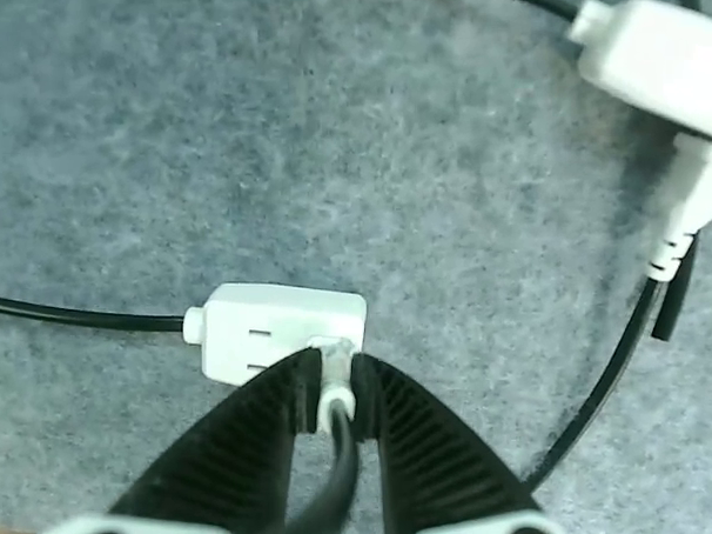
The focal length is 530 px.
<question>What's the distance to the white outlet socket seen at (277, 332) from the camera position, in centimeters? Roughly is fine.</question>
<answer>16 centimeters</answer>
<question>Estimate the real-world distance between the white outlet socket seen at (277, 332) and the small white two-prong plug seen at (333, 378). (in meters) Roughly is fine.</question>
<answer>0.04 meters</answer>
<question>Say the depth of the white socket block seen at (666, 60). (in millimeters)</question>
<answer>115 millimeters</answer>
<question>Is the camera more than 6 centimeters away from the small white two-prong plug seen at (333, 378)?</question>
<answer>yes</answer>
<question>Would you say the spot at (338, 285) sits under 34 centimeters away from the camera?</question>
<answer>yes</answer>
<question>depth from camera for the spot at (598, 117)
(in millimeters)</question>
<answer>146 millimeters</answer>
